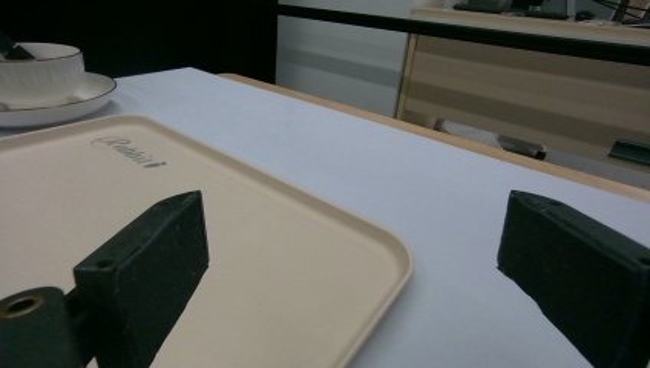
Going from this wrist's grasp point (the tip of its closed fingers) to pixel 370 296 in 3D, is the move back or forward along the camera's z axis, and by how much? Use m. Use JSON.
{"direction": "forward", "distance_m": 0.085}

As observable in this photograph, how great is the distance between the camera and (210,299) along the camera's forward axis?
0.618 ft

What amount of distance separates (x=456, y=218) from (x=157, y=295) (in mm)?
254

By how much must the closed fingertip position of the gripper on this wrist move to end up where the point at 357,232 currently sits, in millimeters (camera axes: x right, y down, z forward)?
(16, 29, 133)

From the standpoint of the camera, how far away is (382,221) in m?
0.27

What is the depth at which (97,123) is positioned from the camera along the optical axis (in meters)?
0.37

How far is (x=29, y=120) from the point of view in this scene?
13.83 inches

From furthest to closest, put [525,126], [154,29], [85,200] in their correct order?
[525,126] → [154,29] → [85,200]

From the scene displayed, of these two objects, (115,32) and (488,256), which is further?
(115,32)

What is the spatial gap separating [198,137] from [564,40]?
3.152 ft

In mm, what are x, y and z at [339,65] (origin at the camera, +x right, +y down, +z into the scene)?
(72, -565, 1587)

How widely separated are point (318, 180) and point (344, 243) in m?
0.09

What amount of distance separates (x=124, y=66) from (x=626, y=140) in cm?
162.7

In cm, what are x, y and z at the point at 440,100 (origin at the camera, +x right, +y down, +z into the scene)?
(48.5, -34.7, 138.7)

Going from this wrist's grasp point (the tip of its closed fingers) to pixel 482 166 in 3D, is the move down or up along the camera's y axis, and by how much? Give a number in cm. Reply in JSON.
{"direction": "up", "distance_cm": 2.6}

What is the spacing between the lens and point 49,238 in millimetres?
221

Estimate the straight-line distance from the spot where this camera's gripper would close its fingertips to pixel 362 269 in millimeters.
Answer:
116

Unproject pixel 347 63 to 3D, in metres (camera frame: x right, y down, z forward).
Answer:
(0.107, -0.562, 1.560)

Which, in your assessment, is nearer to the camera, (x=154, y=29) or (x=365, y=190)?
(x=365, y=190)

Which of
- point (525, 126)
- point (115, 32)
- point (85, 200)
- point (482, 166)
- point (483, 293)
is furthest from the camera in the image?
point (525, 126)

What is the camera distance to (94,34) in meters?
0.94

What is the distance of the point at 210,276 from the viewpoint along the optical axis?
0.20 meters

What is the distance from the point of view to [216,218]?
0.829ft

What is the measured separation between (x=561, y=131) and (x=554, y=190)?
1.06 metres

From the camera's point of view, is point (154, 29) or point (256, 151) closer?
point (256, 151)

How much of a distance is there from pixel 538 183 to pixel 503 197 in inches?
2.45

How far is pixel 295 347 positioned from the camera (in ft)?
0.55
